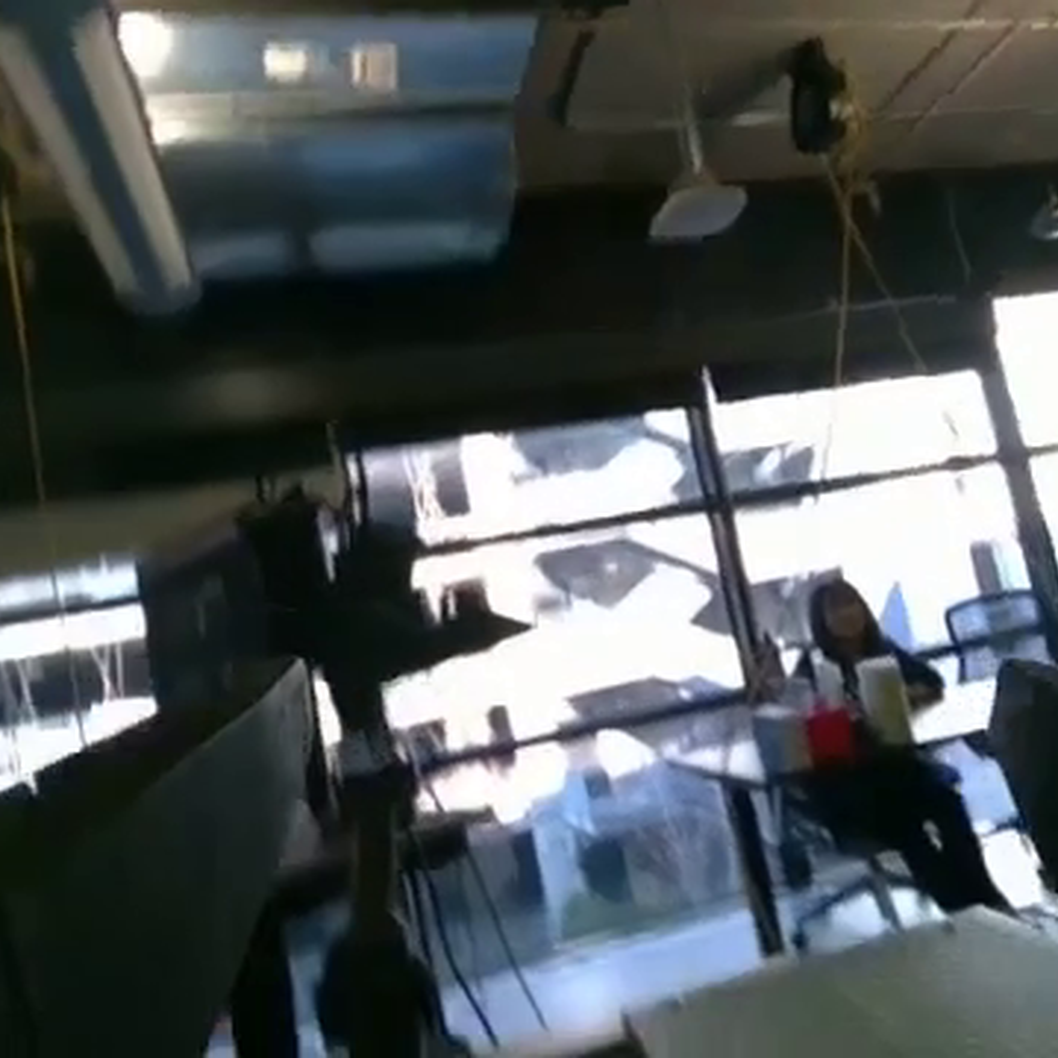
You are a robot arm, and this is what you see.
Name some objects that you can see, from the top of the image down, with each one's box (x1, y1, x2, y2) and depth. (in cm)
1. white ceiling lamp: [649, 0, 746, 244]; 264.3 cm
2. black spotlight: [788, 38, 846, 156]; 337.3 cm
3. black office chair: [946, 591, 1052, 682]; 411.4 cm
4. red cup: [805, 708, 855, 764]; 245.1 cm

